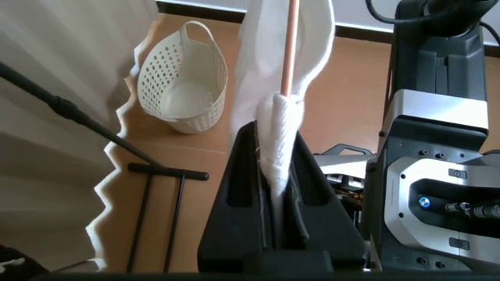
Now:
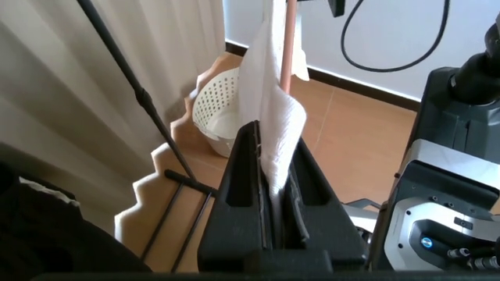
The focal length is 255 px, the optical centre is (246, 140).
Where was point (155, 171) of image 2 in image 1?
[115, 168]
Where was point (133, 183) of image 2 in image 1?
[95, 187]
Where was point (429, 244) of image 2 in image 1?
[427, 203]
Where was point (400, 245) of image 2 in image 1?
[400, 214]
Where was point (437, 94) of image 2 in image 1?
[410, 31]
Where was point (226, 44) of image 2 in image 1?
[157, 4]
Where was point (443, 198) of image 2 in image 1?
[433, 150]
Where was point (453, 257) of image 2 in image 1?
[452, 211]
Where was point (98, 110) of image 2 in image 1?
[16, 126]
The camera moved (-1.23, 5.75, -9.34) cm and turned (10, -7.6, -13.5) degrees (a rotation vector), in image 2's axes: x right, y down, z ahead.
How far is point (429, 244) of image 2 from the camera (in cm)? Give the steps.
Match in image 1: (427, 203)
Lens distortion: small
Corrected for the turn = (427, 203) rotated by (-10, 7.6, 13.5) degrees = (471, 318)
Disparity in y = 318 − 244 = 74 px
Pixels from centre = 318 − 140 = 178 px
Depth = (focal length × move down − pixels from centre × move ahead) / disparity = (255 × 5.75 − 178 × (-9.34)) / 74 = (1466.25 − (-1662.52)) / 74 = 3128.77 / 74 = 42.3 cm
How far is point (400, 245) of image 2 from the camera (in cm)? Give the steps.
Match in image 1: (400, 214)
Lens distortion: small
Corrected for the turn = (400, 214) rotated by (-10, 7.6, 13.5) degrees = (435, 322)
Disparity in y = 322 − 245 = 77 px
Pixels from centre = 322 − 140 = 182 px
Depth = (focal length × move down − pixels from centre × move ahead) / disparity = (255 × 5.75 − 182 × (-9.34)) / 77 = (1466.25 − (-1699.88)) / 77 = 3166.13 / 77 = 41.1 cm
